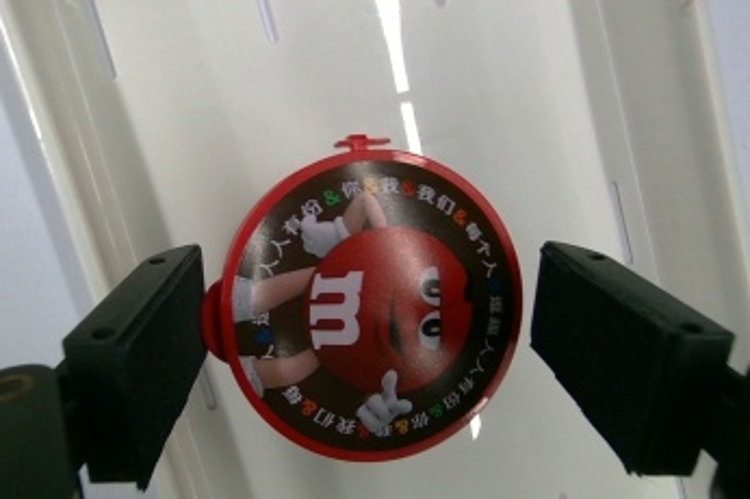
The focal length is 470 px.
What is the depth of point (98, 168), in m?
0.154
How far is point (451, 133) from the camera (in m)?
0.177
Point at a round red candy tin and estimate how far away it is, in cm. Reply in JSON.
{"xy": [360, 302], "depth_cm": 7.9}
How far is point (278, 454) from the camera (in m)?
0.171
